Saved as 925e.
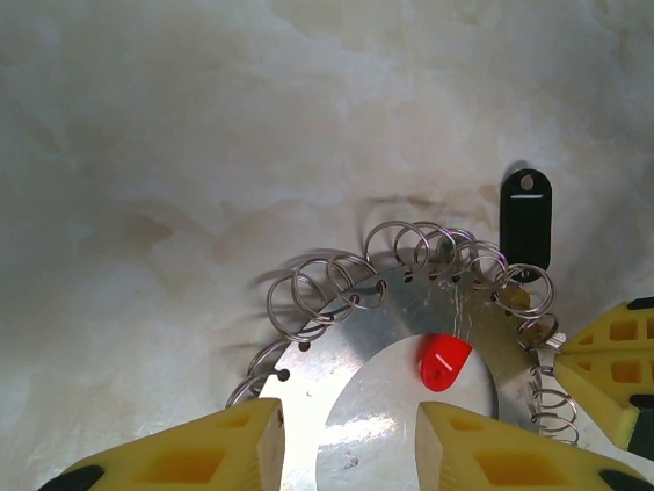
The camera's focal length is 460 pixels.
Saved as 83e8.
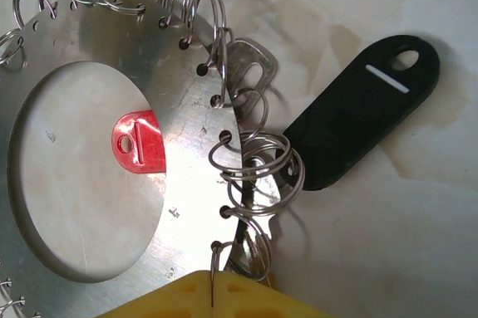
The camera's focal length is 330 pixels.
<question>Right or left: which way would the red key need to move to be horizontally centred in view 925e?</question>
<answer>left</answer>
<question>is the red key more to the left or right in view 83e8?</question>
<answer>left</answer>
